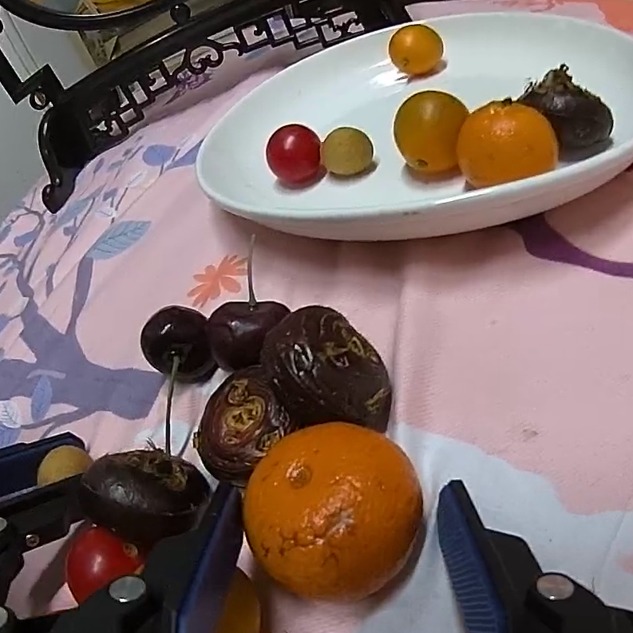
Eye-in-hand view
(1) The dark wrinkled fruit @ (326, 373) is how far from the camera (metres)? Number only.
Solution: 0.129
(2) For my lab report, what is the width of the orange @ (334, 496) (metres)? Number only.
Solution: 0.042
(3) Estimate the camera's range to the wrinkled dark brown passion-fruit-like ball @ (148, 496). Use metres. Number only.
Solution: 0.124
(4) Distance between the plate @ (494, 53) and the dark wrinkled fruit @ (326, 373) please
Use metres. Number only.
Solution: 0.280
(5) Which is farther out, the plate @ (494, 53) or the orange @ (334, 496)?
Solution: plate
